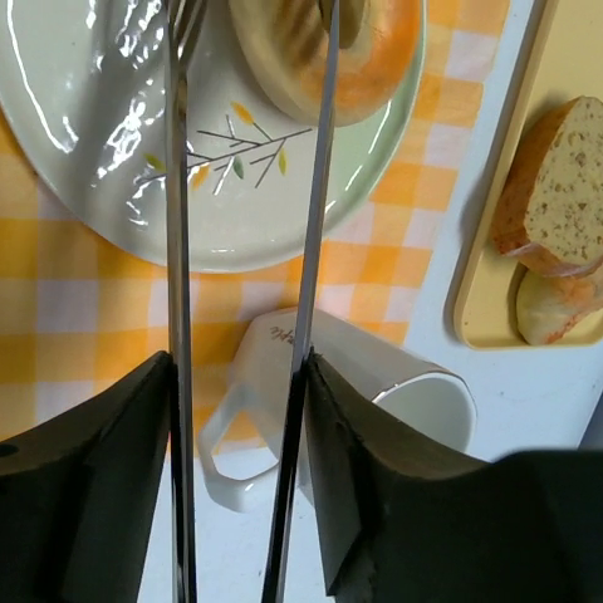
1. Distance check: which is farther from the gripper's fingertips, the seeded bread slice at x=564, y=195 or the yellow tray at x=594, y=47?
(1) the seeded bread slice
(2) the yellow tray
2
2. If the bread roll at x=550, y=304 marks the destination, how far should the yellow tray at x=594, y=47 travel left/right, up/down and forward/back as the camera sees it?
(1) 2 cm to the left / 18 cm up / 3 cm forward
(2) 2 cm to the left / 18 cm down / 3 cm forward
2
